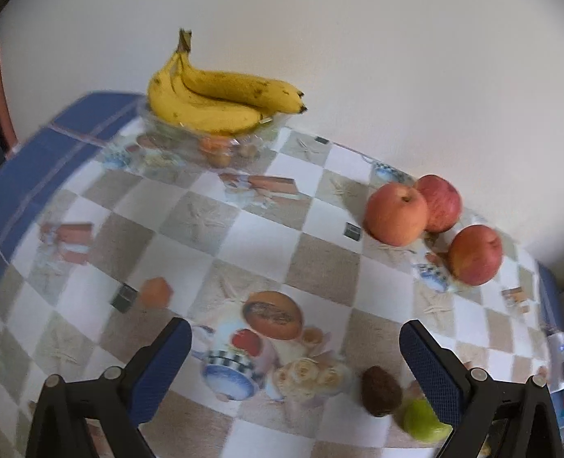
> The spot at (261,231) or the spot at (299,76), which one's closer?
The spot at (261,231).
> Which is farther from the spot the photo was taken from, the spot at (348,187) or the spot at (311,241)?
The spot at (348,187).
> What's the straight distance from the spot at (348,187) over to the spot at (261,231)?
14.3 centimeters.
